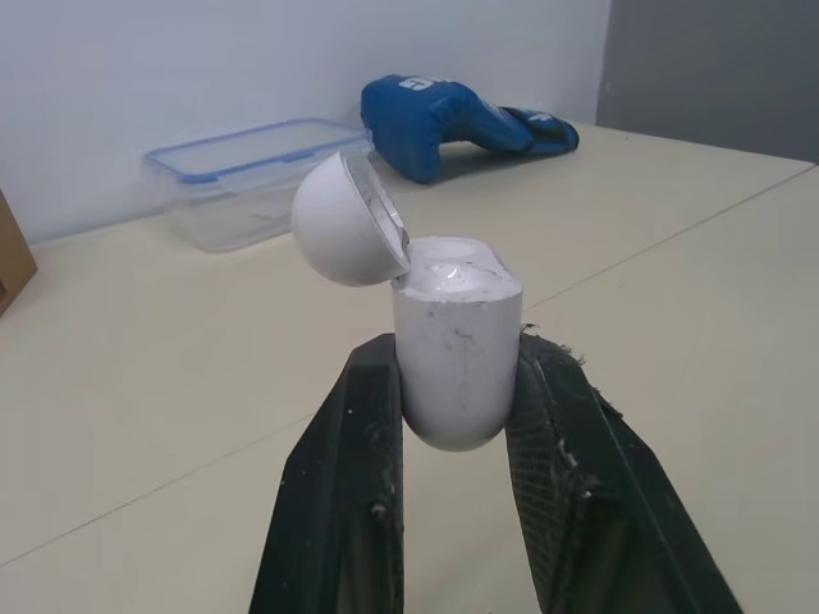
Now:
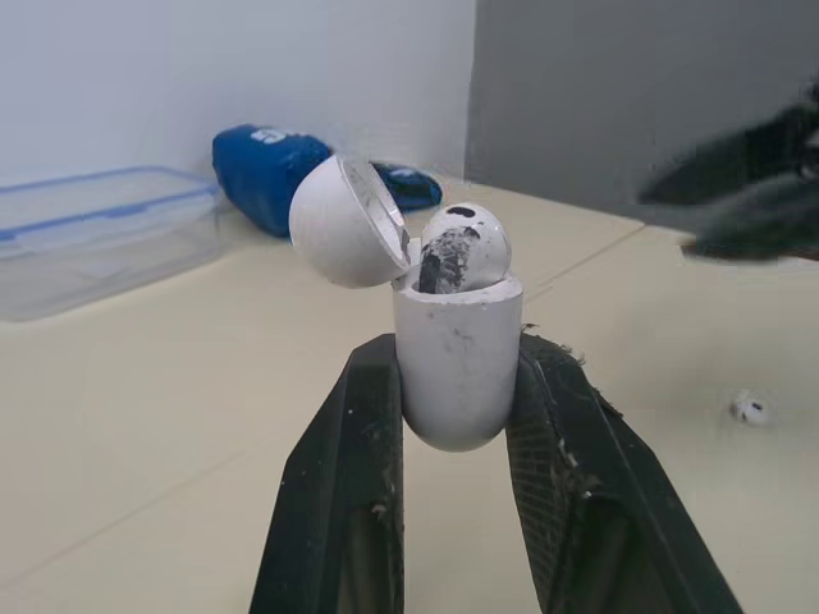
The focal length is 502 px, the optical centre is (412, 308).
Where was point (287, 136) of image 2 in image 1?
[434, 83]
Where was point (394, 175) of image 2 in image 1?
[532, 120]
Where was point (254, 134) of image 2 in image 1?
[402, 83]
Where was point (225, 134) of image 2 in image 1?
[374, 85]
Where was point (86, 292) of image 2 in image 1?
[263, 230]
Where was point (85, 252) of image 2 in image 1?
[263, 194]
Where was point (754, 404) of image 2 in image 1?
out of view
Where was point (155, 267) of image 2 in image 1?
hidden
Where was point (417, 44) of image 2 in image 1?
out of view
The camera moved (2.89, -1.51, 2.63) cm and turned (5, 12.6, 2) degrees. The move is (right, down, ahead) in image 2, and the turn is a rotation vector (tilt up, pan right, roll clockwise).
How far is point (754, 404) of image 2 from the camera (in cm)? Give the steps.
Same point in image 1: out of view, so can't triangulate
Estimated depth ≈ 30.9 cm
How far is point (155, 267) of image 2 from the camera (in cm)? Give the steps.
Same point in image 1: hidden, so can't triangulate
Estimated depth ≈ 47.2 cm
